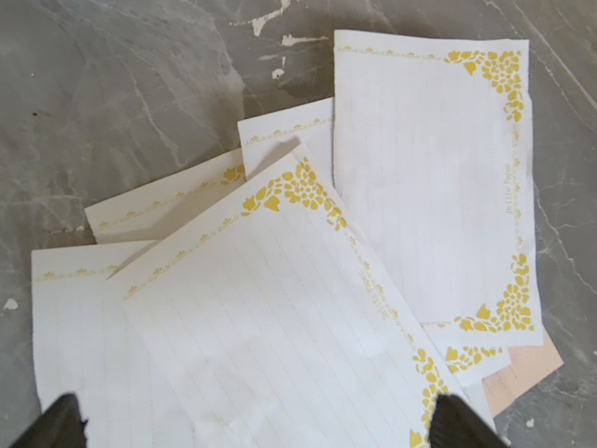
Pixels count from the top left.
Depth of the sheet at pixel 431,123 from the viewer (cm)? 22.5
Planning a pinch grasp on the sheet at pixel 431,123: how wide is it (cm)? 10.0
